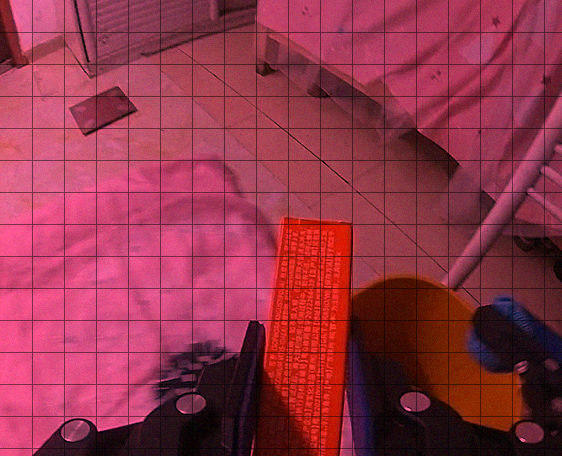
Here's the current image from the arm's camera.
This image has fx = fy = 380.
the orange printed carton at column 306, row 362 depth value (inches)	4.0
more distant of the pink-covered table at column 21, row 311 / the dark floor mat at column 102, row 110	dark floor mat
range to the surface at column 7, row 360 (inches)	7.0
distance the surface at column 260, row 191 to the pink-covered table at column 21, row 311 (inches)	43.9
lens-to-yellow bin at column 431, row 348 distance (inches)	16.1
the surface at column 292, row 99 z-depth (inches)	63.6
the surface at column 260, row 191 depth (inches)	50.9
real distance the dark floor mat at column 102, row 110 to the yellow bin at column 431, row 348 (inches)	64.3
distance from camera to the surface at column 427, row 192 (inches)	52.8
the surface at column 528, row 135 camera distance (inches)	35.8
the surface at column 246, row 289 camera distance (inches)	8.7
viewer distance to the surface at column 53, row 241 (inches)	8.7
